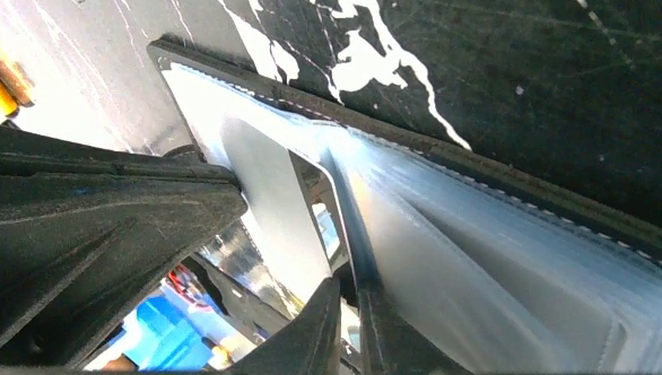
What distance separates the spot at (624, 179) from the camera (metres)? 0.068
Which lies at a shorter distance from the camera: the spot at (107, 127) or the spot at (424, 169)? spot at (424, 169)
Could you work out the distance between the spot at (610, 342) and the spot at (223, 207) (metres)? 0.118
How much further away from here is the spot at (223, 207) than the spot at (610, 342) (metres)? 0.087
Are the camera and the spot at (637, 223) more than 0.1 meters apart? no
Straight-line distance, the spot at (637, 223) to the spot at (424, 169) (metres)? 0.036
Camera-to-spot at (447, 20) range (metres)? 0.072
